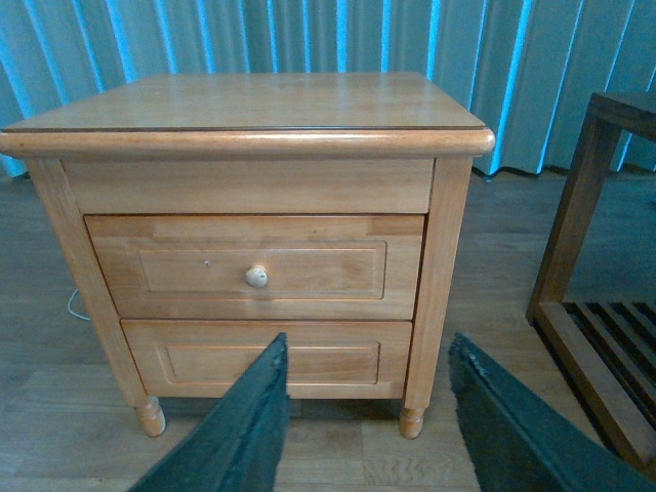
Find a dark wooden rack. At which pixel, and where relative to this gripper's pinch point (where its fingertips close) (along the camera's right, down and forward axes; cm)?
(601, 308), offset (55.3, 9.5, 73.2)

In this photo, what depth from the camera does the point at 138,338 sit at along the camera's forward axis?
1.741 feet

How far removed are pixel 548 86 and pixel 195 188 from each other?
4.790 feet

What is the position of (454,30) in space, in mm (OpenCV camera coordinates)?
(426, -749, 1373)

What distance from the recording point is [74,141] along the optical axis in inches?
14.98

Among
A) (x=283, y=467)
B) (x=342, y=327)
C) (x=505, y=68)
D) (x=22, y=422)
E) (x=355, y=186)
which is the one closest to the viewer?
(x=355, y=186)

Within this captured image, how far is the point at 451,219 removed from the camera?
0.429m

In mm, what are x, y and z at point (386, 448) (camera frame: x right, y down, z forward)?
(90, 307, 631)

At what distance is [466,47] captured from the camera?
1.397 m

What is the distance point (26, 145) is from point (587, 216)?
0.843 meters

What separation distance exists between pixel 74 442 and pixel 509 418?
0.778 m

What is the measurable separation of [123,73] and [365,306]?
1.360 meters

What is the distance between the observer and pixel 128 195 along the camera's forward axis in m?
0.422

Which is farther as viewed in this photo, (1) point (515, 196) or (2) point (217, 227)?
(1) point (515, 196)

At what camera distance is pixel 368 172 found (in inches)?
15.88

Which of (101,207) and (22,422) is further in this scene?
(22,422)

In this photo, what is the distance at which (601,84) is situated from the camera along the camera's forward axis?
4.682 ft

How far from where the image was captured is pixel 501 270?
1050 mm
